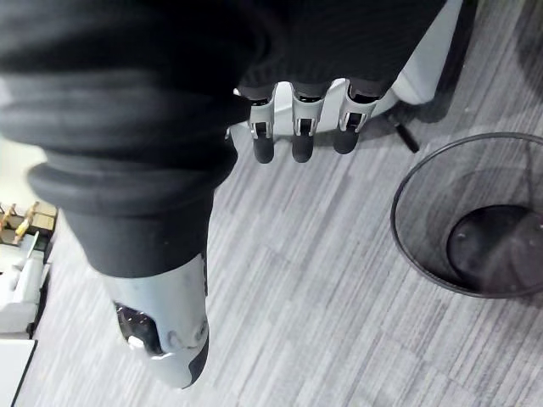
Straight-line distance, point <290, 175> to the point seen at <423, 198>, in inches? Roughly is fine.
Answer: 20 inches
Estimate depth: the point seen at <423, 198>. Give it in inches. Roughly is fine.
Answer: 25 inches
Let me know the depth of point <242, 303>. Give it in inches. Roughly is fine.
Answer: 38 inches
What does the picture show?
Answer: A black and silver robotic hand hangs over a grey streaked floor, with a round dark-rimmed bin on the right and some clutter at the left edge.
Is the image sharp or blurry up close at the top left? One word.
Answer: Blurry
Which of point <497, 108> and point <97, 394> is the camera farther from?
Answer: Point <97, 394>
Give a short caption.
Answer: Robot hand above a grey floor
